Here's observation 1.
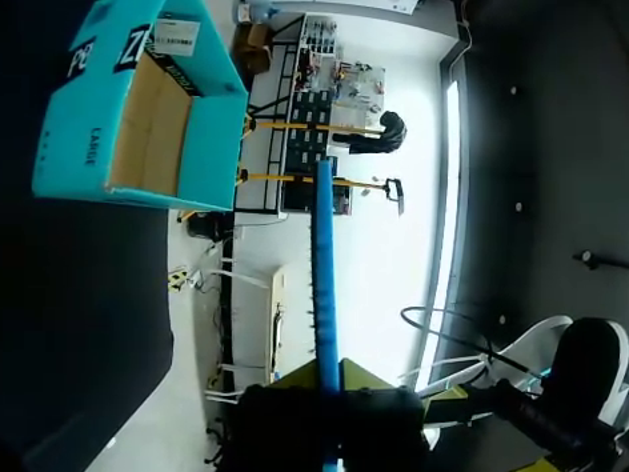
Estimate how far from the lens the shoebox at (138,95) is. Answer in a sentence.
From where the picture was taken, the shoebox at (138,95) is about 0.38 metres away.
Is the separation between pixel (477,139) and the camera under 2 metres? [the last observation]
No
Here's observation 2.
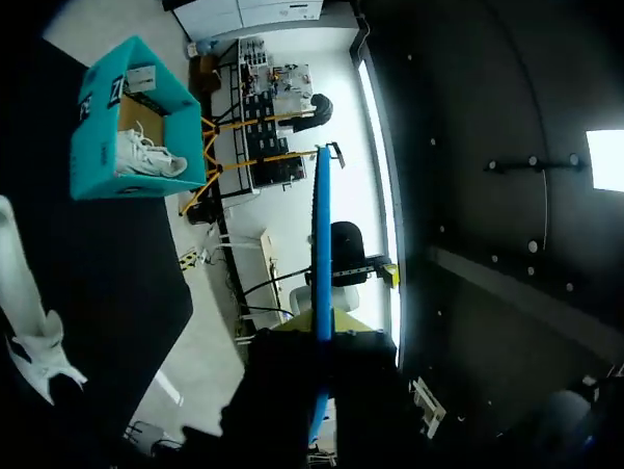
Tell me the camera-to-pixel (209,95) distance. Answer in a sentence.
The distance from the camera to pixel (209,95) is 2.68 metres.
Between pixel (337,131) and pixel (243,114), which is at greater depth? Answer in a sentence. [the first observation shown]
Of the two, pixel (337,131) and pixel (243,114), the farther is pixel (337,131).
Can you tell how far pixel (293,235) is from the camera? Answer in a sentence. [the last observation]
Pixel (293,235) has a depth from the camera of 3.19 metres.
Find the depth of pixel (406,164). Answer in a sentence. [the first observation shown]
The camera sees pixel (406,164) at a depth of 3.05 metres.
